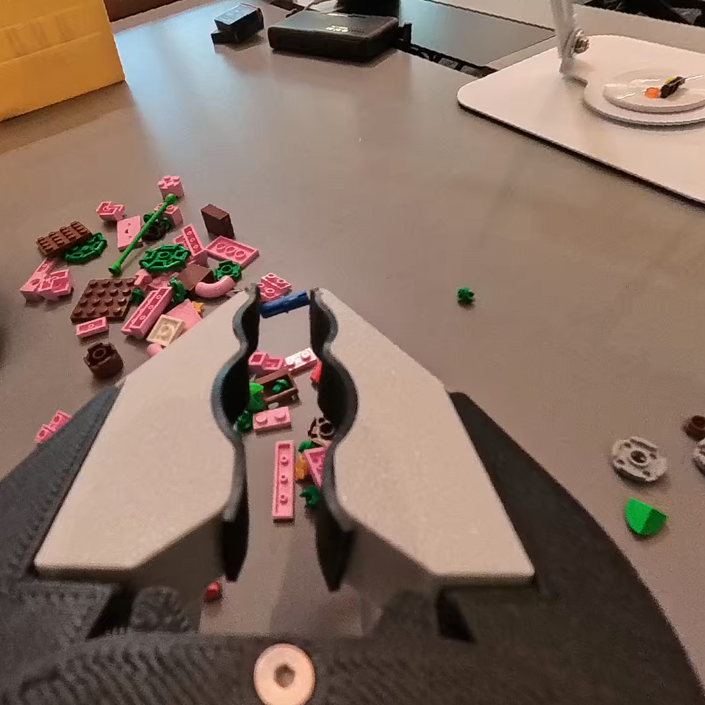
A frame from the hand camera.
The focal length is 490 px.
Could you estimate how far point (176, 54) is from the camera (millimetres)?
542 mm
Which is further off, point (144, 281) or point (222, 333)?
point (144, 281)
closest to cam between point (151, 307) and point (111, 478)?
point (111, 478)
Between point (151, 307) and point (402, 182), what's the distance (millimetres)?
182 mm
